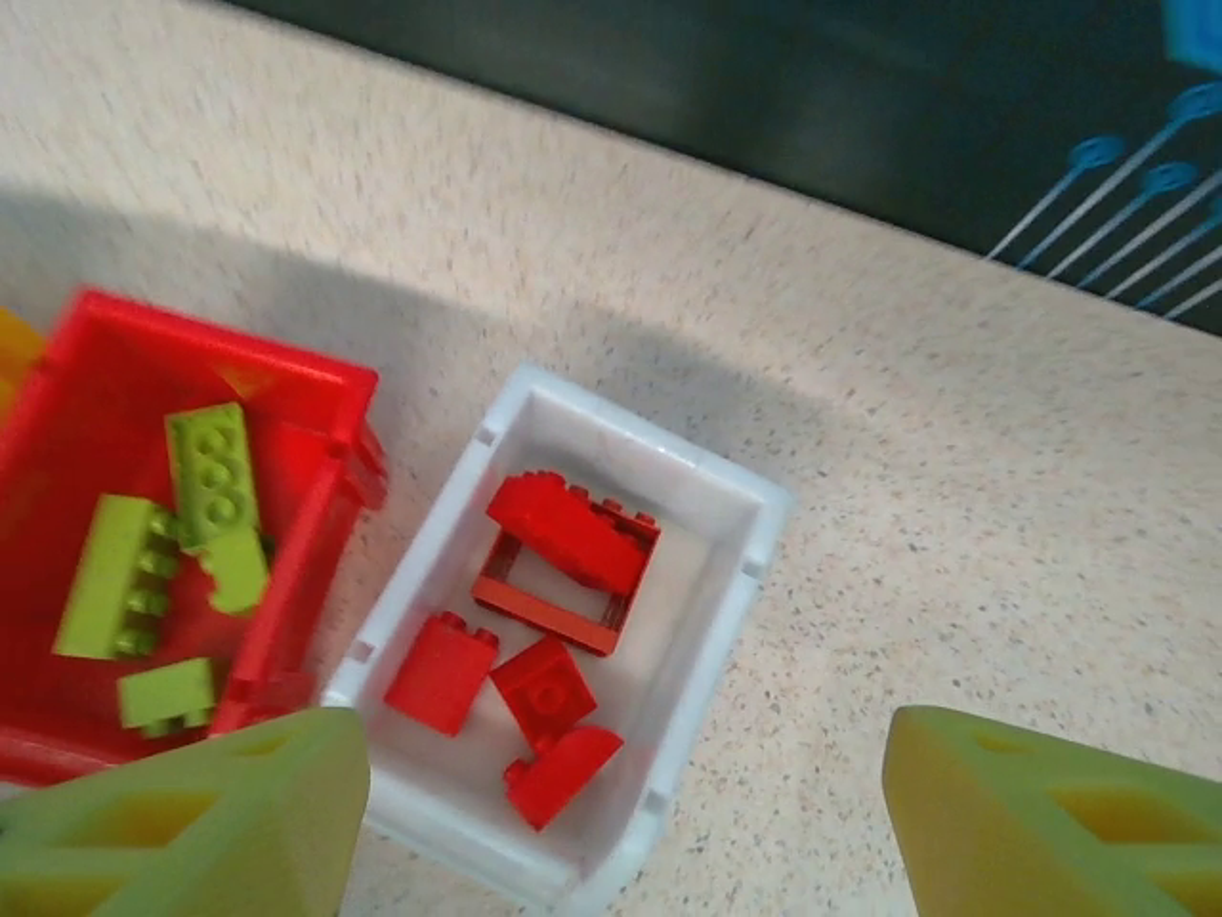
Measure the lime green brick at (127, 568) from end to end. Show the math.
Actual span ≈ 6.2 cm
Endpoints: (101, 657), (148, 501)
Span in the image = √((148 − 101)² + (657 − 501)²) = 163 px
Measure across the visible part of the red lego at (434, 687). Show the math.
Actual span ≈ 4.0 cm
Endpoints: (418, 721), (465, 627)
Span in the image = √((465 − 418)² + (721 − 627)²) = 105 px
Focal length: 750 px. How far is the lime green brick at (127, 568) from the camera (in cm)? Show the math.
Depth = focal length × actual span / span in the image = 750 × 6.2 / 163 = 28.5 cm
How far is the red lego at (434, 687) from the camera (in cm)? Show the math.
Depth = focal length × actual span / span in the image = 750 × 4.0 / 105 = 28.6 cm
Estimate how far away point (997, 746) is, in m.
0.08
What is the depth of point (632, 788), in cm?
26.8
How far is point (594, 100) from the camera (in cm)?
41.3
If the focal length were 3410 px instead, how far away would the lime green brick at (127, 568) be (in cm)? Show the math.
Depth = focal length × actual span / span in the image = 3410 × 6.2 / 163 = 129.7 cm
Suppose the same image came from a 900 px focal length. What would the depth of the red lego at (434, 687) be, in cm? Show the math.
Depth = focal length × actual span / span in the image = 900 × 4.0 / 105 = 34.3 cm
